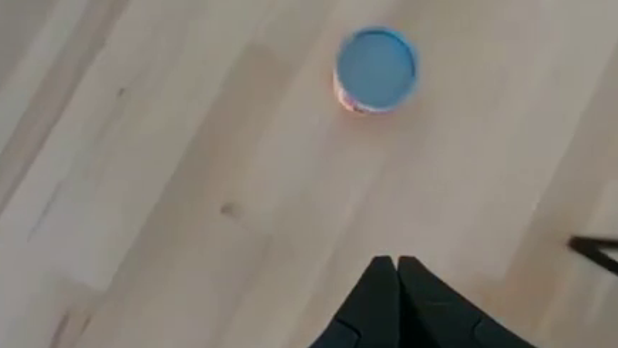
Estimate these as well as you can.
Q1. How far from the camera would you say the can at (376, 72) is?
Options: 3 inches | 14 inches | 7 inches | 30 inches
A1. 14 inches

